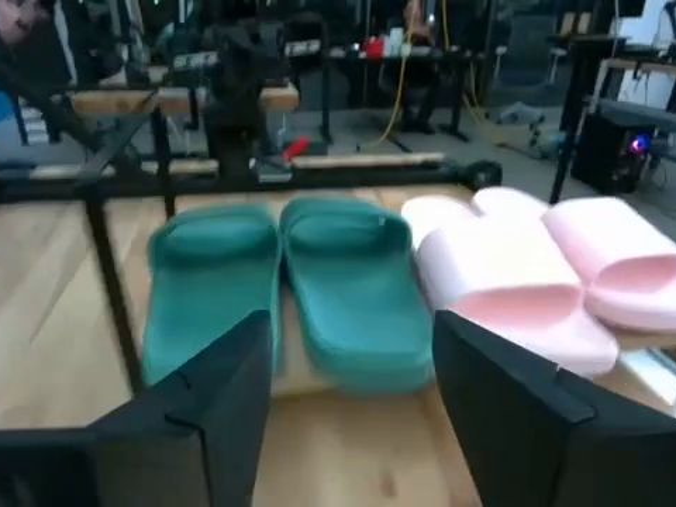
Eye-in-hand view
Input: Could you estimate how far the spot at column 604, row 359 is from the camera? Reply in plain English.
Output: Around 0.284 m.
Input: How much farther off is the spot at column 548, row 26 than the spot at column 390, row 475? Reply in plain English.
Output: My estimate is 4.357 m.
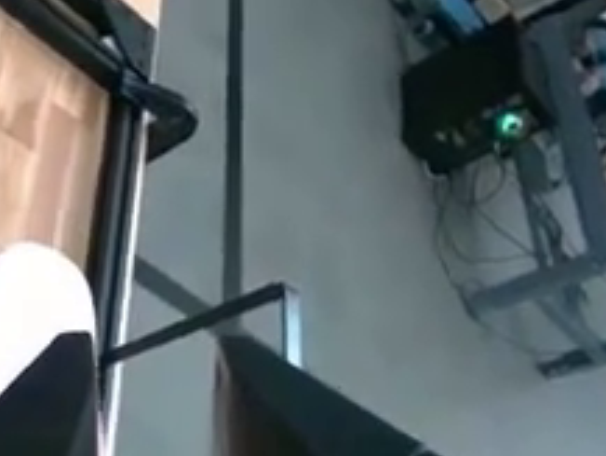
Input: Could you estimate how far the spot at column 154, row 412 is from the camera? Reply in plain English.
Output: Around 1.937 m.
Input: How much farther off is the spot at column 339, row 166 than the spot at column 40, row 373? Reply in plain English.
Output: My estimate is 3.000 m.
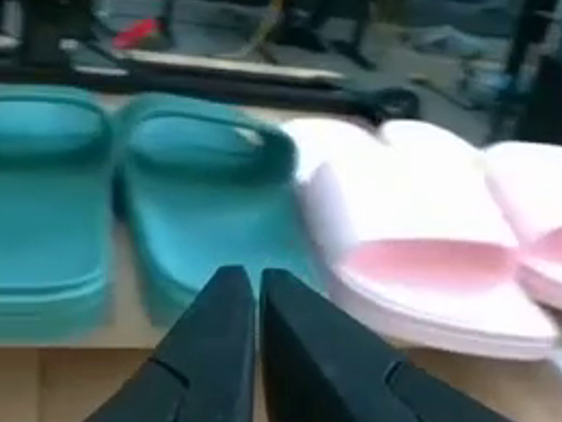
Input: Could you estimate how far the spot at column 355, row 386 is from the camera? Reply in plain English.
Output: Around 0.072 m.
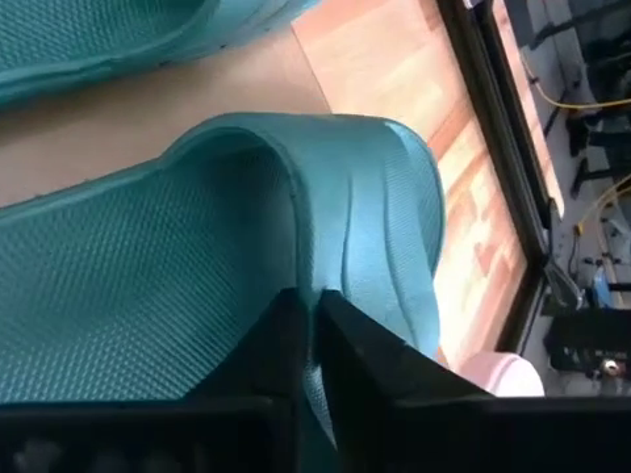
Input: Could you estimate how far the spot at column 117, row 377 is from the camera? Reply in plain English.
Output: Around 0.108 m.
